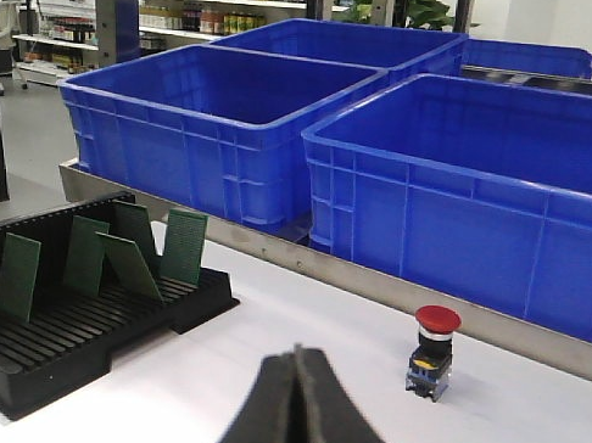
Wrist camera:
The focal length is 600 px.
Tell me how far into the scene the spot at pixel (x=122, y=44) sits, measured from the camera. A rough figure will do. Roughly 107 centimeters.
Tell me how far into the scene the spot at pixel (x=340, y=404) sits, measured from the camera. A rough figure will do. Roughly 9 centimeters.
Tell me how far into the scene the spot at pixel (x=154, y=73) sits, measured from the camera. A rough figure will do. Roughly 109 centimeters.
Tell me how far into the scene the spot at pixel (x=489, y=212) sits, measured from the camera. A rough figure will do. Roughly 59 centimeters.
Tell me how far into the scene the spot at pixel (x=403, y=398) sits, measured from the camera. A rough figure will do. Roughly 53 centimeters.
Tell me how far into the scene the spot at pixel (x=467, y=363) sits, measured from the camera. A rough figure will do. Roughly 59 centimeters.
